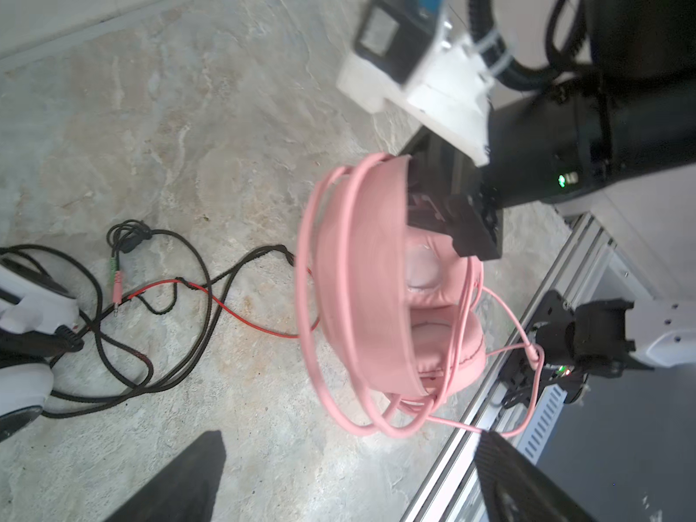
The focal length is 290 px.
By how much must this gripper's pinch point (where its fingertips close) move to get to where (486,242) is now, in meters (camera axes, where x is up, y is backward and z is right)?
(0.066, -0.090, 0.086)

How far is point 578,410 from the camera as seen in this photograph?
46.9 cm

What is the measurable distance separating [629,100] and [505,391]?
1.377ft

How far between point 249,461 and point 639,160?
1.328ft

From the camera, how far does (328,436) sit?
0.356 metres

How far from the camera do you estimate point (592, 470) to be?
0.445 m

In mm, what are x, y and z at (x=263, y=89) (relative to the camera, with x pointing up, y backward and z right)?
(246, -464, -130)

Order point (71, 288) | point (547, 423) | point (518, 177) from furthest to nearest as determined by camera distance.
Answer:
1. point (547, 423)
2. point (71, 288)
3. point (518, 177)

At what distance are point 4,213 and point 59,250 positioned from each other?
0.217ft

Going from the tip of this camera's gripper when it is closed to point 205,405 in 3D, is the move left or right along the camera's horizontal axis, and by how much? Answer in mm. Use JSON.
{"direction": "left", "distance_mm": 162}

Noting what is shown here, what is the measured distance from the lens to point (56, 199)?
34.2 cm

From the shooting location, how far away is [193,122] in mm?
417

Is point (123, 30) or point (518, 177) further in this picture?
point (123, 30)

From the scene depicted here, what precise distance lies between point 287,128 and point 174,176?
0.173 meters

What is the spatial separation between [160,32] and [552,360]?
734 millimetres

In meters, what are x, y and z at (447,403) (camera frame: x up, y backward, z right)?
(-0.195, -0.412, 0.144)

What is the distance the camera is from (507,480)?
67mm

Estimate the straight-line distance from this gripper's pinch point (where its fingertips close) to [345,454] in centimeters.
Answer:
31.6

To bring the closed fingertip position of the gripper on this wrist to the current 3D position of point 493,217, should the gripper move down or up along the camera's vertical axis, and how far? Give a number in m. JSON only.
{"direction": "up", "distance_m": 0.081}

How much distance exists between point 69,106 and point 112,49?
3.91 inches

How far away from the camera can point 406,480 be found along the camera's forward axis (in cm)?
36.9

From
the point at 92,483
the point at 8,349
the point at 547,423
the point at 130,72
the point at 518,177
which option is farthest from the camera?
the point at 547,423

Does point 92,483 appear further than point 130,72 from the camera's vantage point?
No

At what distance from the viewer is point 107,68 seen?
403mm

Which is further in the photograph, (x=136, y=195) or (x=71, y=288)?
(x=136, y=195)

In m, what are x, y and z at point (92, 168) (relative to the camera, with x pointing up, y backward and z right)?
(0.105, -0.363, -0.311)

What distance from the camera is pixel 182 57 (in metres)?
0.439
